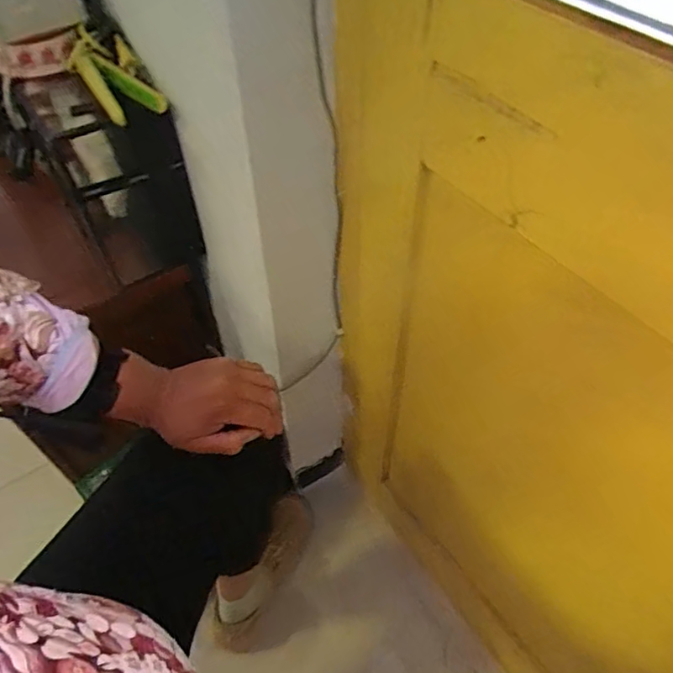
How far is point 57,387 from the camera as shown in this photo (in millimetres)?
450

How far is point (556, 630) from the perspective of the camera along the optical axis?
696 millimetres

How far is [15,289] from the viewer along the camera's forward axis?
0.438 m

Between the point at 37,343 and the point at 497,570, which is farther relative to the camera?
the point at 497,570

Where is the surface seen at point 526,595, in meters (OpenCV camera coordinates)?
(0.256, 0.349, 0.731)

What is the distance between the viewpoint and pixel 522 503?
668 millimetres

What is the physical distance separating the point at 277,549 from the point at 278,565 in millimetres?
28

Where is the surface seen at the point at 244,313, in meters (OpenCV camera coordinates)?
(-0.143, -0.035, 0.858)

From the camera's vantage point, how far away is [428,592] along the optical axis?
88.8cm

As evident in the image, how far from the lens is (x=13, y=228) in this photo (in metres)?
1.223

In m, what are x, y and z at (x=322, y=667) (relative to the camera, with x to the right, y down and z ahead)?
(-0.022, 0.521, 0.861)

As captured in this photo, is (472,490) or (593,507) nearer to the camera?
(593,507)

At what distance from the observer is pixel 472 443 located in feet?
2.244

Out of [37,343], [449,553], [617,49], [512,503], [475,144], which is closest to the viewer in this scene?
[617,49]

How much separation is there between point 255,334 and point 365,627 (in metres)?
0.504

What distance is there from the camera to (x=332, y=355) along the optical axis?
0.765 metres

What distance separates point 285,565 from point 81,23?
81.2 cm

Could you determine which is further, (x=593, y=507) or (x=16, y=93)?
(x=16, y=93)

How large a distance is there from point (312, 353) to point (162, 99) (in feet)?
1.206

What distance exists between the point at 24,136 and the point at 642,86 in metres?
0.805

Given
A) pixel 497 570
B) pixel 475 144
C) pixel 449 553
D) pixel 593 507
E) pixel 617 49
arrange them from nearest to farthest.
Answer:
pixel 617 49, pixel 475 144, pixel 593 507, pixel 497 570, pixel 449 553

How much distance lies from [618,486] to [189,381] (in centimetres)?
42.4

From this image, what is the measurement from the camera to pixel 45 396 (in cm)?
44.9
